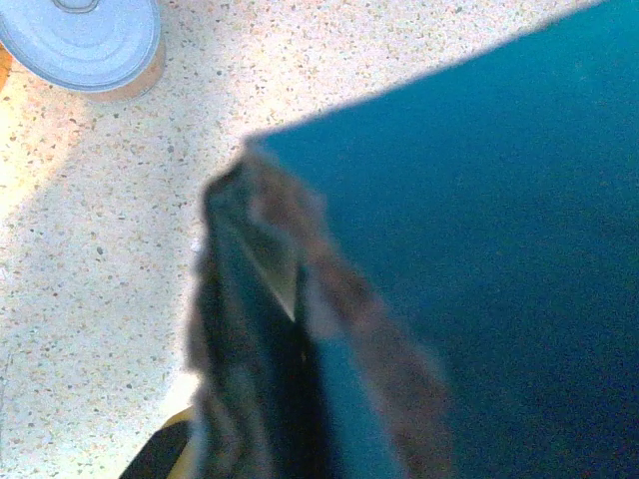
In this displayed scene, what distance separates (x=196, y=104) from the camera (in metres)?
0.269

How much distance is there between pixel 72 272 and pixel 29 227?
0.039 metres

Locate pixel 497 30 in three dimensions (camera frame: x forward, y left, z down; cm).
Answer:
(33.3, -15.4, -18.1)

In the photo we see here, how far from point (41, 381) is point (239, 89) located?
0.817ft

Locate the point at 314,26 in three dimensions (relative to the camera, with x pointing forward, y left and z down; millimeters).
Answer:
(284, 4, -156)

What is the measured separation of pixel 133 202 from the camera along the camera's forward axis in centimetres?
26.8

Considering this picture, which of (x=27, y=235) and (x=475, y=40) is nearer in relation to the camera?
(x=27, y=235)

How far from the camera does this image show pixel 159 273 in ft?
0.925

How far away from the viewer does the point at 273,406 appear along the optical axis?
0.072 meters

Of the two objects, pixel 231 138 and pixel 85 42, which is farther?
pixel 231 138

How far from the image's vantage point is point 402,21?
0.304 m

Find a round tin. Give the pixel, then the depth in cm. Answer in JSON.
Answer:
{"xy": [85, 41], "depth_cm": 19.2}

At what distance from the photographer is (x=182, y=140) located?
27.0 centimetres

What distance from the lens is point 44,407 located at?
0.898ft

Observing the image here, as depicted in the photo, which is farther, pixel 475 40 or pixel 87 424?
pixel 475 40

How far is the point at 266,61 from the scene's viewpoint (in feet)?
0.913

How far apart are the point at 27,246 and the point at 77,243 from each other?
29mm

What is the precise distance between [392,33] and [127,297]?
0.284 metres
